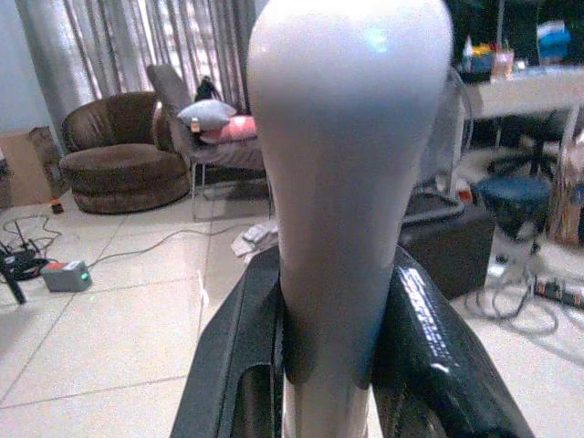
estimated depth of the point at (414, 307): 6.6 centimetres
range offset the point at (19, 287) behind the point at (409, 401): 136.6 centimetres
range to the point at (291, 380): 7.5 centimetres
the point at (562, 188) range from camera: 135.3 centimetres
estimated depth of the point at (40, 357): 111.9 centimetres
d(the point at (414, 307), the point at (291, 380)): 2.9 centimetres
